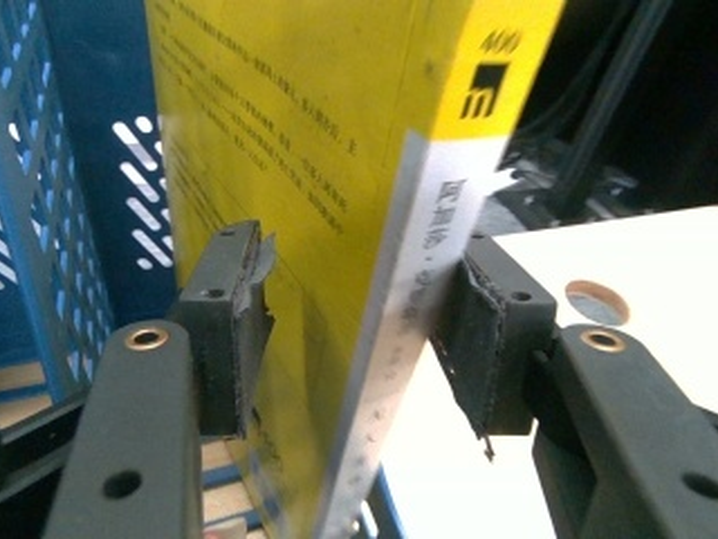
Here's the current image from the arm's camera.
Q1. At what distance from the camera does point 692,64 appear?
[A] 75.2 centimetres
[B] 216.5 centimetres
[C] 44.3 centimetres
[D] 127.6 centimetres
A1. [D]

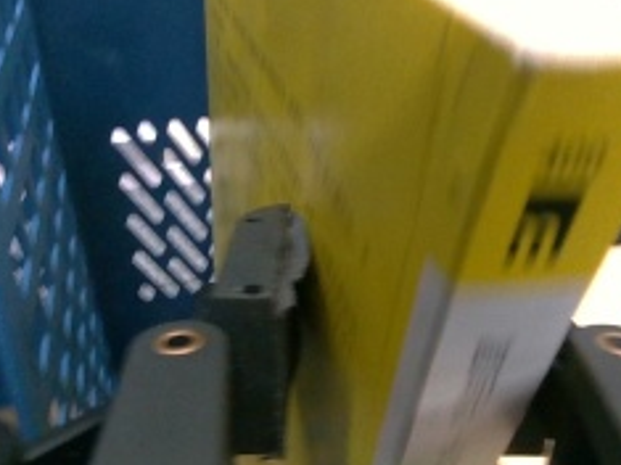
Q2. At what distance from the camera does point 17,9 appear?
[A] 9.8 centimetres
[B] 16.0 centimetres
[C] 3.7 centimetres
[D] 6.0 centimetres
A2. [B]

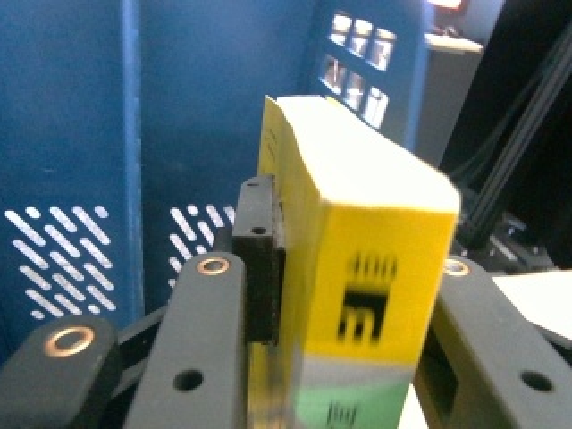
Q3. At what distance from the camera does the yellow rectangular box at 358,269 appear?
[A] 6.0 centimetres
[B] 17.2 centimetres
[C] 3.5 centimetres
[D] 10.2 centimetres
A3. [A]

